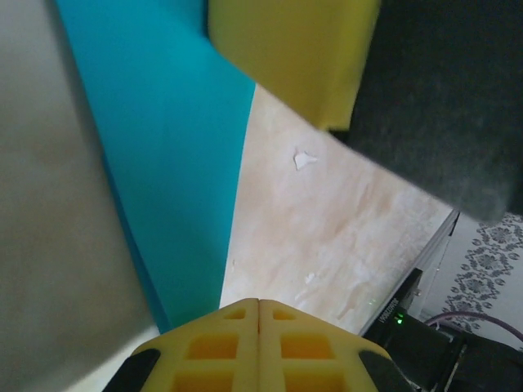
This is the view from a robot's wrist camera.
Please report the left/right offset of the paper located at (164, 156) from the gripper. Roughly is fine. About 2 centimetres left.
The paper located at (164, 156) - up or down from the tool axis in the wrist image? Head up to aim at the paper located at (164, 156).
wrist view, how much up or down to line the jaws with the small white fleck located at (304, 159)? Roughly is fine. A correction of 3 centimetres up.
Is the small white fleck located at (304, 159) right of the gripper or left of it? Going by the photo, right.
